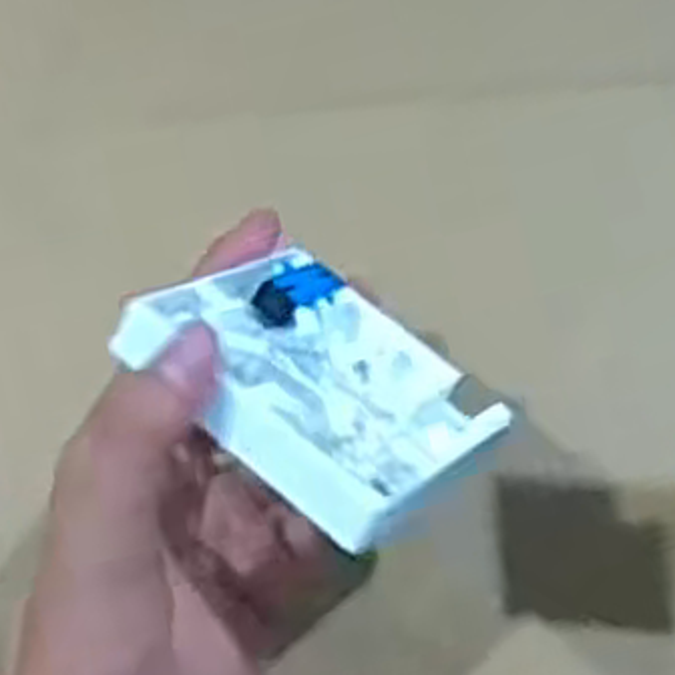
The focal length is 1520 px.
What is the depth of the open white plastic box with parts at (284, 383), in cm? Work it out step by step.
Opposite edges: (132, 298), (399, 519)
Physical span ≈ 9.5 cm
Apparent span = √((399 − 132)² + (519 − 298)²) = 347 px
Distance from the camera = focal length × physical span / apparent span = 1520 × 9.5 / 347 = 41.6 cm
